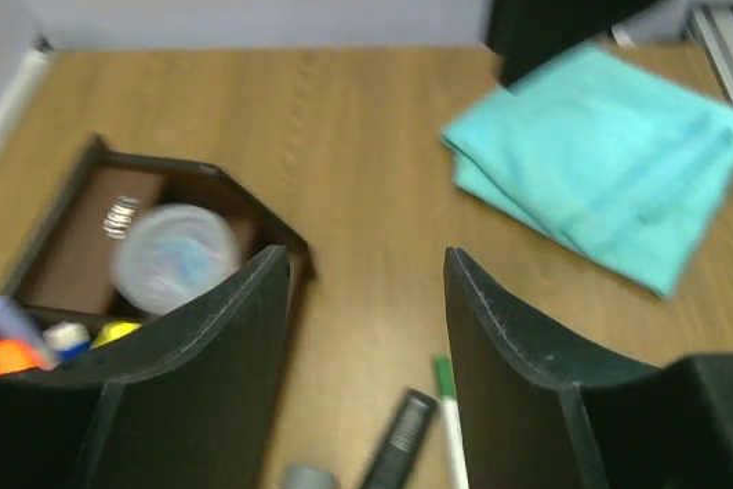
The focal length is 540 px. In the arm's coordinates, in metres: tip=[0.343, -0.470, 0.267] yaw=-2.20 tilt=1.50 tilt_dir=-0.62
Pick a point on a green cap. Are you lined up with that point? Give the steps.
Green cap: at (438, 372)
Where the gripper would land if lowered vertically: (411, 440)
Error right in the picture ≈ 0.018 m
Error up in the picture ≈ 0.047 m
Picture right, in the arm's axes = (cos(yaw), sin(yaw)) = (cos(-2.20), sin(-2.20)) = (-0.589, -0.808)
Picture up, in the arm's axes = (-sin(yaw), cos(yaw)) = (0.808, -0.589)
Move = error right × picture right + error up × picture up = 0.018 × (-0.589, -0.808) + 0.047 × (0.808, -0.589) = (0.027, -0.042) m
New position = tip + move = (0.343, -0.470) + (0.027, -0.042) = (0.370, -0.512) m
Distance to move = √(0.027² + (-0.042)²) = 0.050 m
Lined up (within 0.02 m)? 0.050 ≥ 0.02, so no
